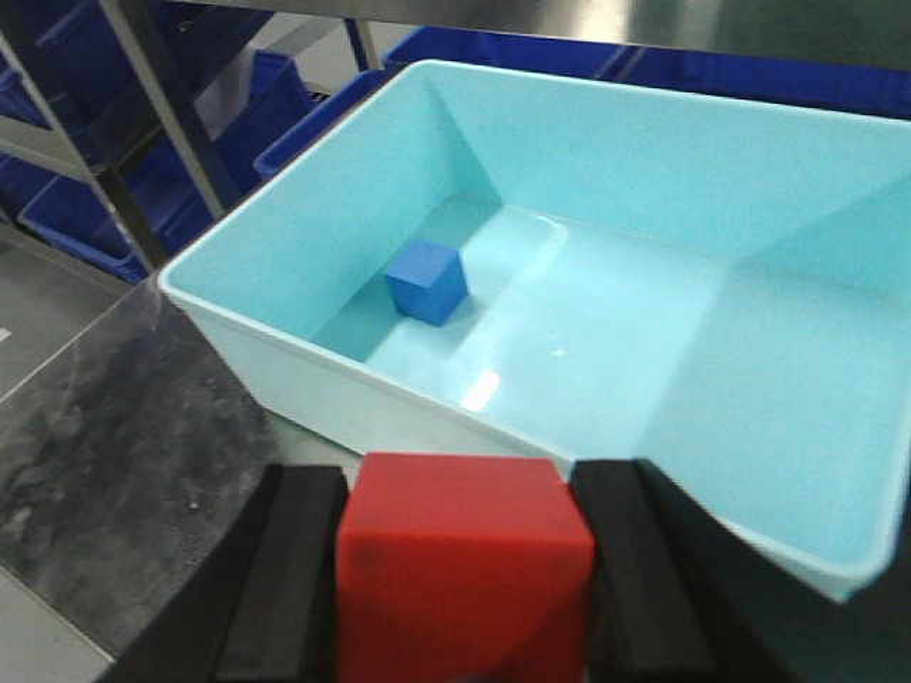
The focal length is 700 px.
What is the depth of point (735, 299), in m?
0.401
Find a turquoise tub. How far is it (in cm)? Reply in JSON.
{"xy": [641, 158], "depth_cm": 41.5}
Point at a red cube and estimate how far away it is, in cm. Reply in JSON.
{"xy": [464, 569], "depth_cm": 8.9}
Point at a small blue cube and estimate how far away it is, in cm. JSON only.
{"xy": [426, 281], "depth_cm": 40.5}
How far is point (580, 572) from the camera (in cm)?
8.8
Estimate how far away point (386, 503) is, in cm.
9.6
